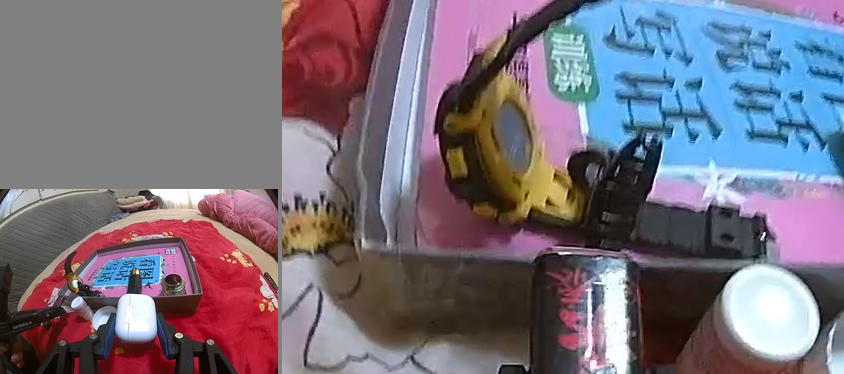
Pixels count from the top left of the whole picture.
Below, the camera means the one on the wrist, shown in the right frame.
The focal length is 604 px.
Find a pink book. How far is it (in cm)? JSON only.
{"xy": [746, 72], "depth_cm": 25.6}
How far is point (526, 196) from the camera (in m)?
0.18
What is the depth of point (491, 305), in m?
0.16
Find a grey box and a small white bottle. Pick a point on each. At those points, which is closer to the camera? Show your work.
Grey box: pixel (393, 91), depth ≈ 18.6 cm
Small white bottle: pixel (749, 332), depth ≈ 14.0 cm
Compare the depths: 14.0 < 18.6
Closer to the camera: small white bottle
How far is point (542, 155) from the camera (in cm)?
19.0
